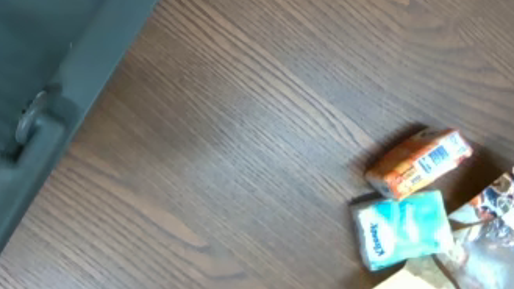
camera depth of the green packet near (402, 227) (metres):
0.425
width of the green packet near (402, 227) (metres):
0.048
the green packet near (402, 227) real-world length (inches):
3.0
